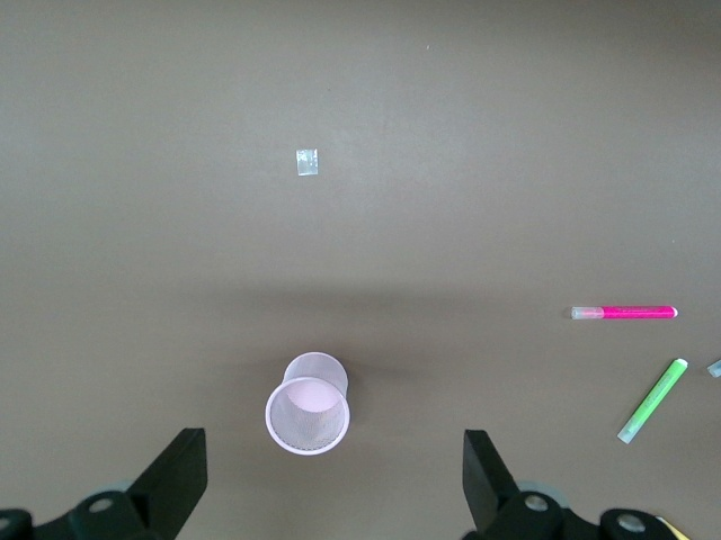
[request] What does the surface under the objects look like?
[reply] It is a plain, smooth, grey-brown surface.
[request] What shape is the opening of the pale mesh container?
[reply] The opening is round.
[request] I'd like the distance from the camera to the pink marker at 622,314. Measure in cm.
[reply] 55.0cm
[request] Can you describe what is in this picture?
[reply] A pale, open-topped mesh holder sits on a plain surface, with a pink marker and a green marker lying off to the right. A small piece of clear, shiny material is stuck to the surface further up. Two dark gripper fingers reach in from the bottom edge.
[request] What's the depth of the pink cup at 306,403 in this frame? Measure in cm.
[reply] 55.6cm
